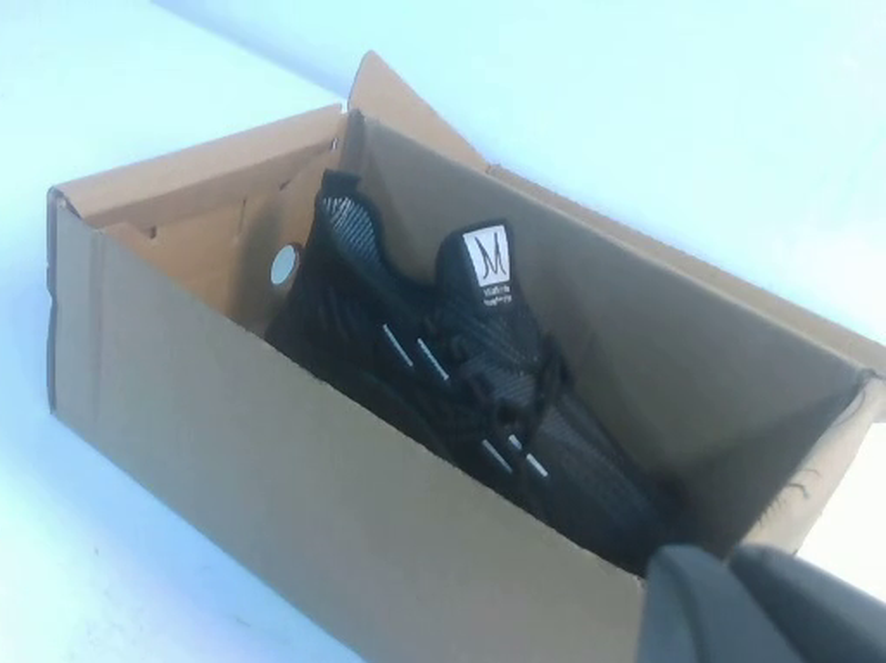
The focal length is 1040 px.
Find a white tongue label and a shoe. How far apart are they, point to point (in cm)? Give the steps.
White tongue label: at (489, 249), depth ≈ 50.7 cm
Shoe: at (449, 358), depth ≈ 50.4 cm
Gap across the image ≈ 5.7 cm
Depth gap = 50.7 - 50.4 = 0.3 cm
Total distance = √(gap across the image² + depth gap²) = √(5.7² + 0.3²) = 5.7 cm
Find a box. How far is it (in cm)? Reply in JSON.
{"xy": [738, 396], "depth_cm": 51.3}
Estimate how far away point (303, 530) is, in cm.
42.8
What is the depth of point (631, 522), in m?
0.472
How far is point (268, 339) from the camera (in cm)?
60.9
